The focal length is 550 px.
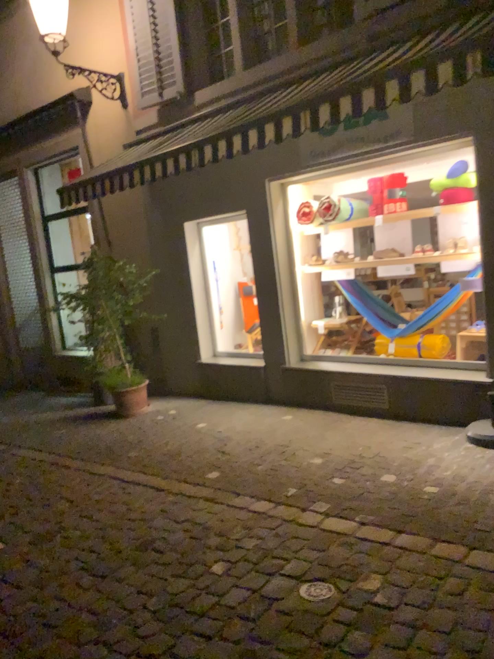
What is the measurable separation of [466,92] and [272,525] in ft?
11.4

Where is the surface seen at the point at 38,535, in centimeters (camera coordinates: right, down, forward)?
(-140, 143, 371)

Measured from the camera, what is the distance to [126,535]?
139 inches

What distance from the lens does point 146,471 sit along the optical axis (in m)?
4.65

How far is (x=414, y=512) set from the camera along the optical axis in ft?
10.9

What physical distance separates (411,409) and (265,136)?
269 centimetres

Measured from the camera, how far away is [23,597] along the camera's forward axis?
9.68 ft

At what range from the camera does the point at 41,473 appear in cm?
494

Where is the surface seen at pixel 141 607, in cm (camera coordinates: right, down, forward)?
(-51, 141, 272)

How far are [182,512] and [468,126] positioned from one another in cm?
363

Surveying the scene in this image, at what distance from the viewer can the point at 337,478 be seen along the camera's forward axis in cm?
393

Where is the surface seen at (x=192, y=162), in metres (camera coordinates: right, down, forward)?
(-0.46, -1.39, 4.80)

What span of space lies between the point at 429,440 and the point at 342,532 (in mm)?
1493

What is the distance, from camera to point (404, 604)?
2502 millimetres

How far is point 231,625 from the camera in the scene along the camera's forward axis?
250cm

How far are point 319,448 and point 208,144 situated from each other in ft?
8.81

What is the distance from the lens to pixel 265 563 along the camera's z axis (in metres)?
2.98
